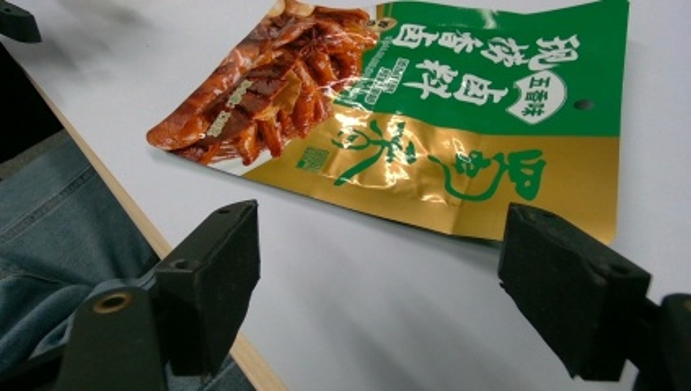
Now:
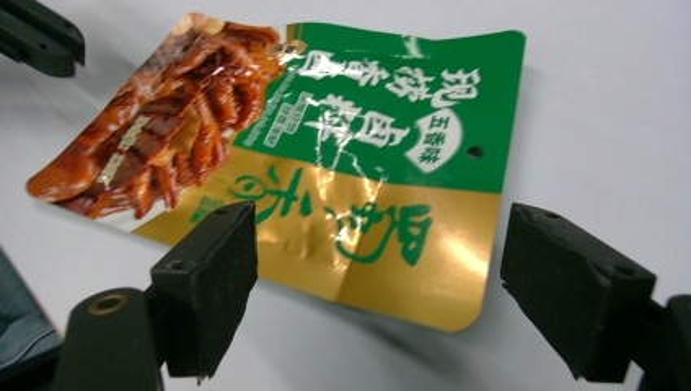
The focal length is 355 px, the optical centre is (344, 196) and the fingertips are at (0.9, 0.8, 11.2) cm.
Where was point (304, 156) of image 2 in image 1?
[405, 112]
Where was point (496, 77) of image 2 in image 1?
[597, 41]
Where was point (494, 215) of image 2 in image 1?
[614, 155]
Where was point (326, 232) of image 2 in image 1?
[434, 176]
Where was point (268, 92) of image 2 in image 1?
[364, 59]
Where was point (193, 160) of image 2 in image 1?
[296, 115]
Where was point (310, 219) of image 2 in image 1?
[416, 165]
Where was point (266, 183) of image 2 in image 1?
[369, 134]
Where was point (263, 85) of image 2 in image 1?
[358, 53]
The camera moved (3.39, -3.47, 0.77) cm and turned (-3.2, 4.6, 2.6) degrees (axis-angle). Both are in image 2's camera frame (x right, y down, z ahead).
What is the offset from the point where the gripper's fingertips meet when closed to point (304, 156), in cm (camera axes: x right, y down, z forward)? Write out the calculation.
Match in image 1: (405, 112)
Lens distortion: small
Without the rotation = (405, 112) rotated by (3.2, -4.6, -2.6) degrees = (372, 90)
Disparity in x = 372 - 304 = 68 px
Pixels from centre = 372 - 344 = 28 px
Depth = (focal length × move right - pixels from centre × move ahead) / disparity = (355 × 3.39 - 28 × 0.77) / 68 = (1203.45 - 21.56) / 68 = 1181.89 / 68 = 17.4 cm
Right of the camera = (x - centre x) × depth / focal length = (304 - 344) × 17.4 / 355 = -2.0 cm
Down from the camera = (y - centre y) × depth / focal length = (156 - 196) × 17.4 / 355 = -2.0 cm
Offset = (right, down, depth) - fingertips = (-2.0, -2.0, 17.4) - (0.9, 0.8, 11.2) = (-2.9, -2.8, 6.2) cm
Would closing now pinch that exact spot? no
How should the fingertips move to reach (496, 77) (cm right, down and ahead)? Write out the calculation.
Match in image 1: (597, 41)
Lens distortion: small
Without the rotation = (597, 41) rotated by (3.2, -4.6, -2.6) degrees = (555, 15)
Disparity in y = 15 - 77 = -62 px
Pixels from centre = 15 - 196 = -181 px
Depth = (focal length × move down - pixels from centre × move ahead) / disparity = (355 × (-3.47) - (-181) × 0.77) / (-62) = (-1231.85 - (-139.37)) / (-62) = -1092.48 / (-62) = 17.6 cm
Right of the camera = (x - centre x) × depth / focal length = (496 - 344) × 17.6 / 355 = 7.5 cm
Down from the camera = (y - centre y) × depth / focal length = (77 - 196) × 17.6 / 355 = -5.9 cm
Offset = (right, down, depth) - fingertips = (7.5, -5.9, 17.6) - (0.9, 0.8, 11.2) = (6.6, -6.7, 6.4) cm
Would closing now pinch that exact spot? no
